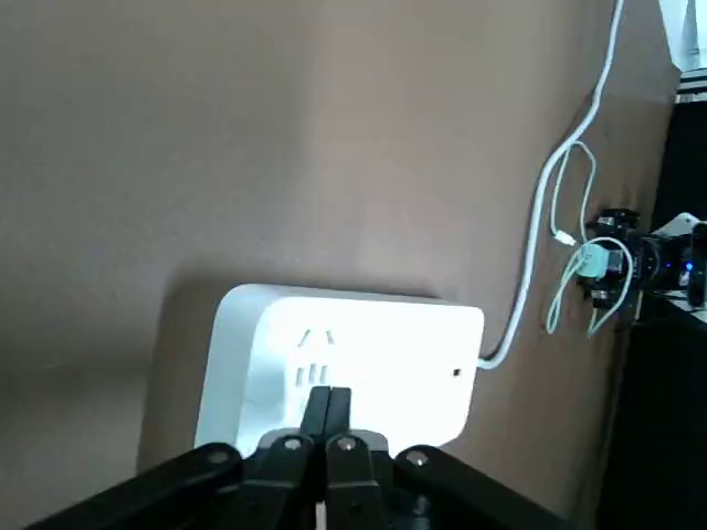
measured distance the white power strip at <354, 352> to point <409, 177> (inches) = 4.5
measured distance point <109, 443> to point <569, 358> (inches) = 23.4
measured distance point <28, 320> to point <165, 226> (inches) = 1.9
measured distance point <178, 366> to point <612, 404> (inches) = 42.1
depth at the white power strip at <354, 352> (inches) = 7.3
